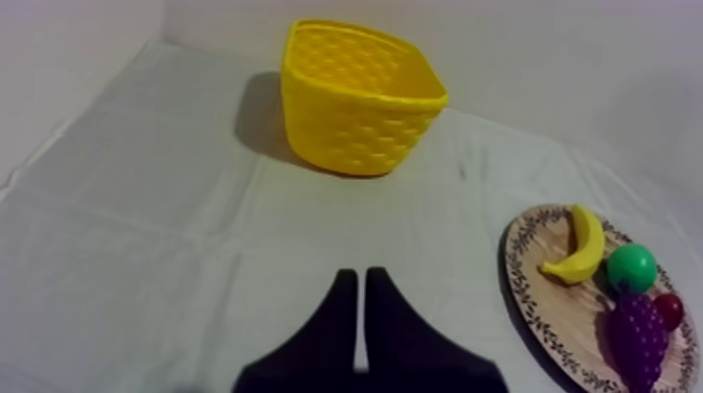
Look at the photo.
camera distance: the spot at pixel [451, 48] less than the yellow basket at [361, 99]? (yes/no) no
